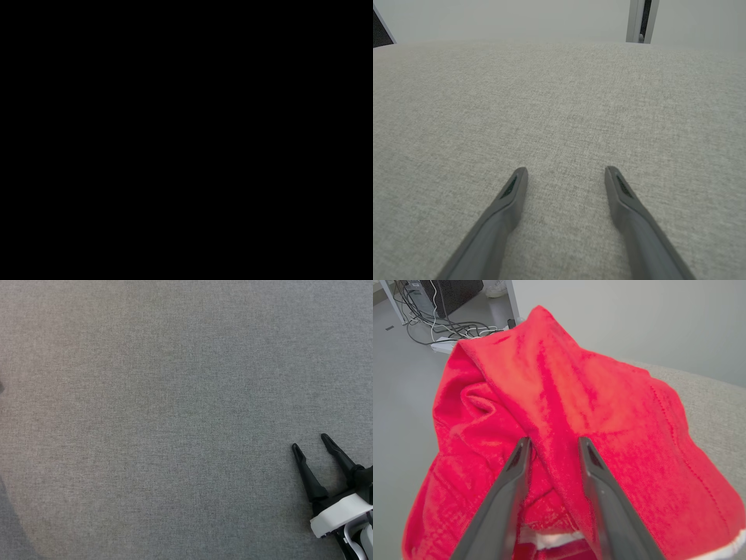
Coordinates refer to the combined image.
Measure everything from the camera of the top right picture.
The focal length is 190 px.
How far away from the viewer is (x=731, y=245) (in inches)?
2.94

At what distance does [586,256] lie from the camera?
7.8 centimetres

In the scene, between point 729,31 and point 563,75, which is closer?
point 563,75

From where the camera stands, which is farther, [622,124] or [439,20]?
[439,20]

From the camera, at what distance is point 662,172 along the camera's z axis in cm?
10.0

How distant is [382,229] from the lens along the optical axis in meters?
0.10

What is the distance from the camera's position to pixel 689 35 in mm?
457

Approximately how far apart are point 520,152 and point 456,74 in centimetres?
14.4

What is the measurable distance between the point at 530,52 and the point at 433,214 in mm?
206

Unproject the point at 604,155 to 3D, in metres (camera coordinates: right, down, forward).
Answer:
(0.026, 0.009, 0.112)

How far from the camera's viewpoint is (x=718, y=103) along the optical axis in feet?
0.46

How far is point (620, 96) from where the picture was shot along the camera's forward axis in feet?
0.50

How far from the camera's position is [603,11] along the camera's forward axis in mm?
482

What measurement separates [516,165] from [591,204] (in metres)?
0.05

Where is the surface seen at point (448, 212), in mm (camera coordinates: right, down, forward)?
(-56, 36, 97)

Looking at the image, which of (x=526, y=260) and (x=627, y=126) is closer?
(x=526, y=260)

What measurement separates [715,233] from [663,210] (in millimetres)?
22
